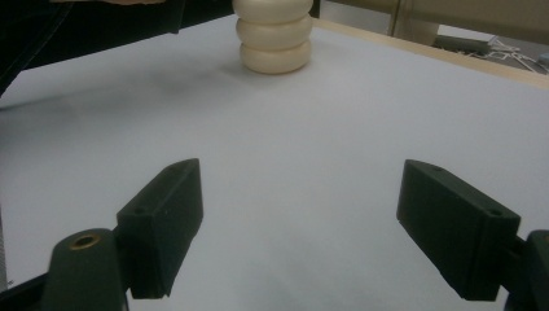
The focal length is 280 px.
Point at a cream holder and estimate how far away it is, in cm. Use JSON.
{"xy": [275, 21], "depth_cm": 33.8}
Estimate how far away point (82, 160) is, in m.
0.273
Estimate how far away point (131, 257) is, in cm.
6.6
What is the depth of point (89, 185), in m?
0.245
